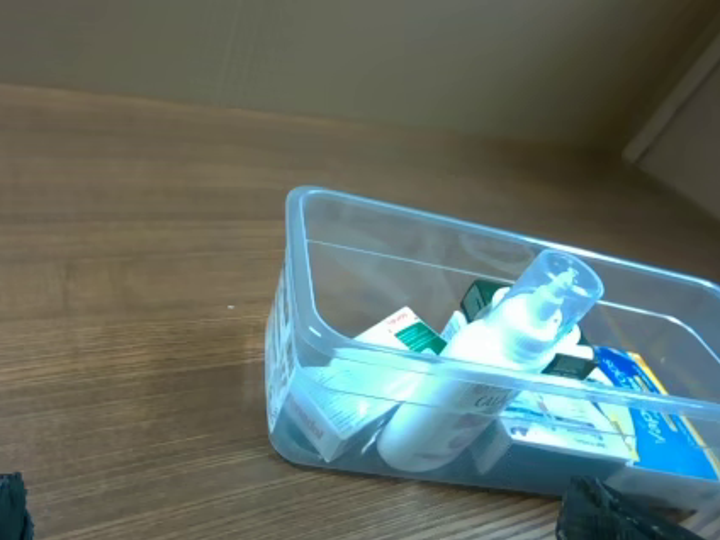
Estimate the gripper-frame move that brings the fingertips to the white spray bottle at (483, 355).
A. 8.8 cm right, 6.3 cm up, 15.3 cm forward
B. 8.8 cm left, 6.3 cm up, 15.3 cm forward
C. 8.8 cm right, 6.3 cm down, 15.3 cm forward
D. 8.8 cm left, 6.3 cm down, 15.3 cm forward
C. 8.8 cm right, 6.3 cm down, 15.3 cm forward
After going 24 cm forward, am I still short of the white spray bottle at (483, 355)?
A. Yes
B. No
B. No
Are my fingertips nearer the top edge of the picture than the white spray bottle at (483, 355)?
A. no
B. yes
A. no
